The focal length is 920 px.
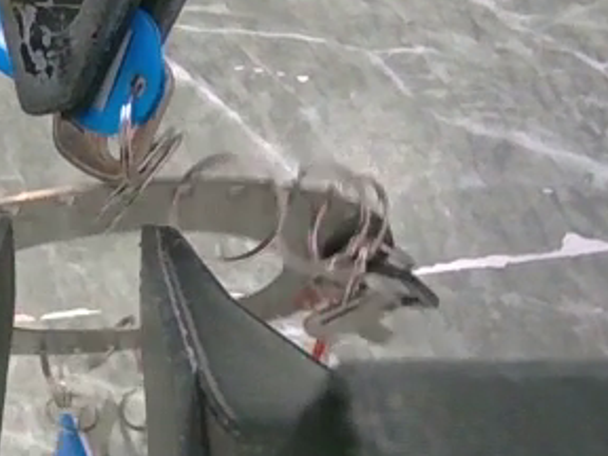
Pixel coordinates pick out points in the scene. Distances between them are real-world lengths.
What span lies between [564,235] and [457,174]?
4.9 cm

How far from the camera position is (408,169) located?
417 mm

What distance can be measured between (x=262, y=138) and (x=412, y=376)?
15.02 inches

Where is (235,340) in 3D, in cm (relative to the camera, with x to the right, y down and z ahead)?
(-0.7, 1.1, 9.5)

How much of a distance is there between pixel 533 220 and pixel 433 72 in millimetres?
81

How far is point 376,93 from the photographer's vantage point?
431mm

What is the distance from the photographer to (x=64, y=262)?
378 mm

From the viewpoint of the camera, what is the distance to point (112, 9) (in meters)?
0.134

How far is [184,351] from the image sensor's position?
3.63 inches

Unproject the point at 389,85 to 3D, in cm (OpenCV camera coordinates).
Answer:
(3.8, -6.6, 43.5)

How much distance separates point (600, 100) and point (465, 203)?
86 mm

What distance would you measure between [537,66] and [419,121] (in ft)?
0.213

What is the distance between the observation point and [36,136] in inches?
15.86

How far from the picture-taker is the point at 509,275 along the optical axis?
401 mm

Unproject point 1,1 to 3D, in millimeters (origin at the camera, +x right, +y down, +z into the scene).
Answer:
(-49, -37, 142)

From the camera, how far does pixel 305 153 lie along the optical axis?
41.4cm

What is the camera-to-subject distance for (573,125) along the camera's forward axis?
43.6cm

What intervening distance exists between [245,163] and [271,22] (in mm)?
80
